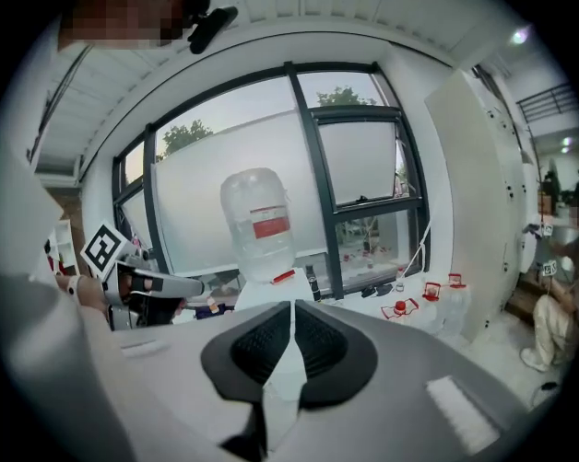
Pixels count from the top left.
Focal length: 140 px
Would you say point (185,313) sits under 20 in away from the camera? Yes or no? no
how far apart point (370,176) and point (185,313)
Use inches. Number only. 84.6
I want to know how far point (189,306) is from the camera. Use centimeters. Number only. 112.4
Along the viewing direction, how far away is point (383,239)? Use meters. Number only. 1.165
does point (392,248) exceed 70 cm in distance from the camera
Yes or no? yes
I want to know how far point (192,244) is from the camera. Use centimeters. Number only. 110.3
